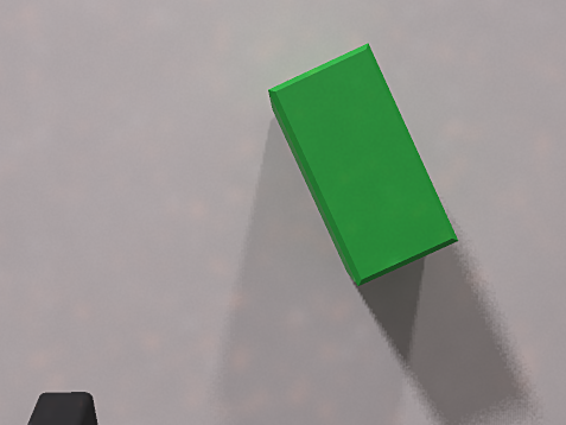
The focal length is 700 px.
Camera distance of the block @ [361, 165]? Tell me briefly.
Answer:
Roughly 157 mm from the viewpoint.
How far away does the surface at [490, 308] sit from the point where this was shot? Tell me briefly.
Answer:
Estimated at 193 mm.
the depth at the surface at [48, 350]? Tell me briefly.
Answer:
About 195 mm from the camera.
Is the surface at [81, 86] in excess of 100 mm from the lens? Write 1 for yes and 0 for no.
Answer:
1
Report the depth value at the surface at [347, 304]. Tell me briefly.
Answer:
Close to 193 mm.
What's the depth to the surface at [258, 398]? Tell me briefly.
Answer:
Close to 194 mm.
